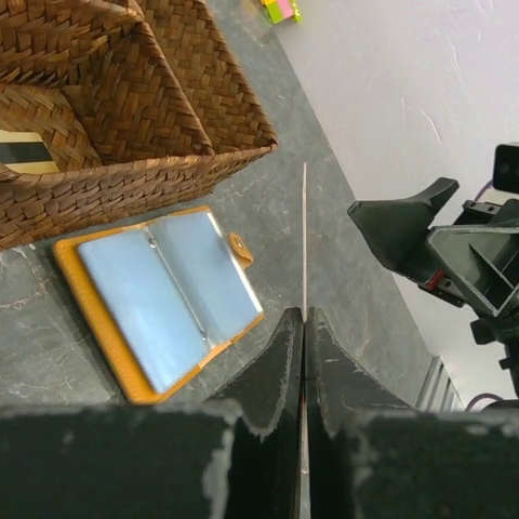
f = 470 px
> Estimate how far from the lens the brown woven divided tray at 110,76 is. I need it in centimetres.
29.2cm
> Lateral offset direction of the brown woven divided tray at 110,76 relative to the TCP: left or right?
left
